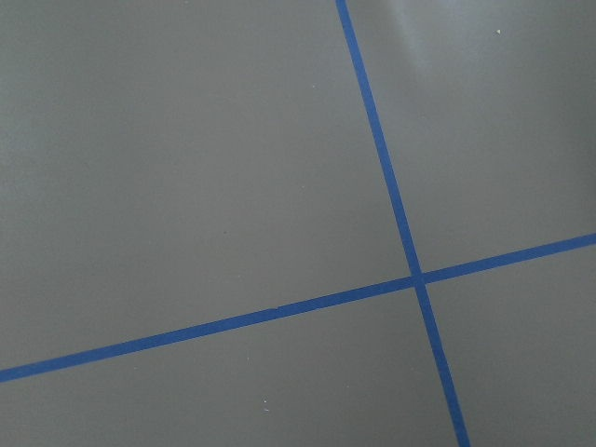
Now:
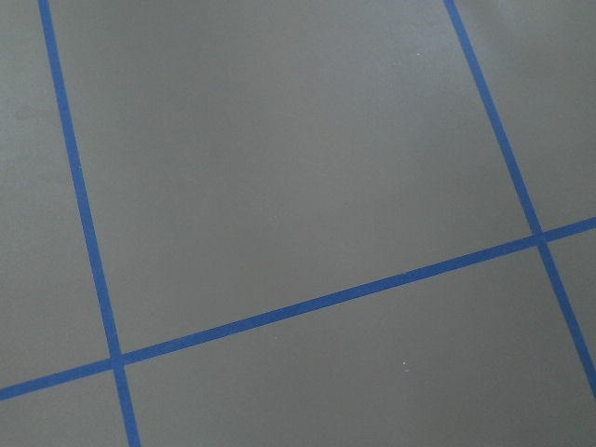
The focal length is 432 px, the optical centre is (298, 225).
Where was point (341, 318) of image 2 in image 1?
[206, 351]
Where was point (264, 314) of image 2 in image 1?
[127, 342]
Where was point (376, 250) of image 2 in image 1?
[250, 283]
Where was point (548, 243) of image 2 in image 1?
[426, 285]
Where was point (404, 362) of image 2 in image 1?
[267, 401]
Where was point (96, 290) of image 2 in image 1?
out of view
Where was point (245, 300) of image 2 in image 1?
[108, 326]
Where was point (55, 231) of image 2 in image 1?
out of view
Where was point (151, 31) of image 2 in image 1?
[44, 45]
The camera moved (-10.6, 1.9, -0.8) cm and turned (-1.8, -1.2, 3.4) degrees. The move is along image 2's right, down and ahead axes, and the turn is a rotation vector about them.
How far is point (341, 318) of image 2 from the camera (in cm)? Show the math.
Match in image 1: (206, 351)
Lens distortion: small
With the camera's turn undone = (206, 351) rotated by (1.8, 1.2, -3.4) degrees = (223, 341)
Shift in x = 223 - 341 = -118 px
Pixels from centre = 223 - 298 = -75 px
Depth = (focal length * move right - pixels from centre * move ahead) / shift = (432 * (-10.6) - (-75) * (-0.8)) / (-118) = (-4579.2 - 60) / (-118) = -4639.2 / (-118) = 39.3 cm
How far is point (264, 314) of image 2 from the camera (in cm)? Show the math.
Match in image 1: (127, 342)
Lens distortion: small
With the camera's turn undone = (127, 342) rotated by (1.8, 1.2, -3.4) degrees = (145, 336)
Shift in x = 145 - 264 = -119 px
Pixels from centre = 145 - 298 = -153 px
Depth = (focal length * move right - pixels from centre * move ahead) / shift = (432 * (-10.6) - (-153) * (-0.8)) / (-119) = (-4579.2 - 122.4) / (-119) = -4701.6 / (-119) = 39.5 cm
